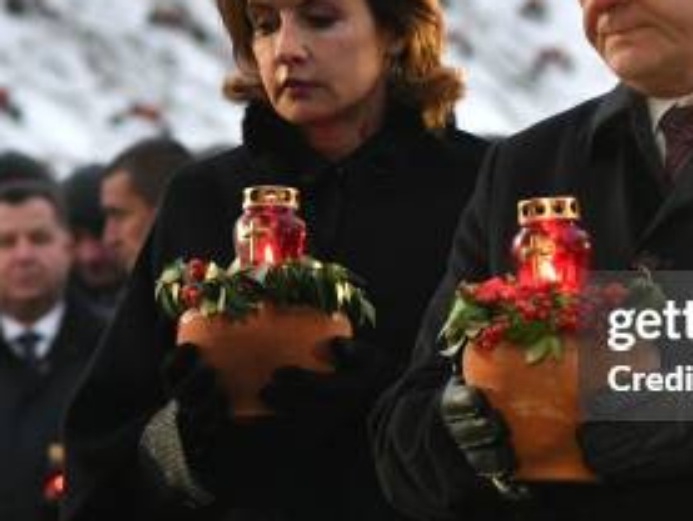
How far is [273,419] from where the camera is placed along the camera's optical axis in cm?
805

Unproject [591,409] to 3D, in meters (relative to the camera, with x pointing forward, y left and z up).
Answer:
(6.52, -0.28, -0.17)

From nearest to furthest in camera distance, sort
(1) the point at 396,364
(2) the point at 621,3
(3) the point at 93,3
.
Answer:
(2) the point at 621,3
(1) the point at 396,364
(3) the point at 93,3

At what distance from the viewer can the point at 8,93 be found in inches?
1170

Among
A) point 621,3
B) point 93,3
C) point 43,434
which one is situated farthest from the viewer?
point 93,3

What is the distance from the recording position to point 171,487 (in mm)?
8308

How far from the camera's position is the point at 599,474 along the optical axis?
6.49 meters

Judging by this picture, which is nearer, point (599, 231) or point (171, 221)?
point (599, 231)

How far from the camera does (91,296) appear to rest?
17910mm

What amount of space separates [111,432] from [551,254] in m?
2.21

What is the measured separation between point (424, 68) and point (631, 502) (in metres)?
2.59

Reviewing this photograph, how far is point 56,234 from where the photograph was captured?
1606 cm

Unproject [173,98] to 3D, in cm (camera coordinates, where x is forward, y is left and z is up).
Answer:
(3171, 95, 89)

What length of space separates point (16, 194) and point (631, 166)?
358 inches

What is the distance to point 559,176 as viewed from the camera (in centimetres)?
724

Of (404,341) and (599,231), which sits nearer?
(599,231)

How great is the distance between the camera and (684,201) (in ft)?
22.5

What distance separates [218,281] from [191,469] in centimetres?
36

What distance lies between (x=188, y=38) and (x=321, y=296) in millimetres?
25308

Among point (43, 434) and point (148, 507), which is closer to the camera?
point (148, 507)

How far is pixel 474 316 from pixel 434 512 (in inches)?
12.4

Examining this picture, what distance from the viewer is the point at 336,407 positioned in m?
8.04

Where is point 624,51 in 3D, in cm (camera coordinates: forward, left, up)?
(694, -34, 25)
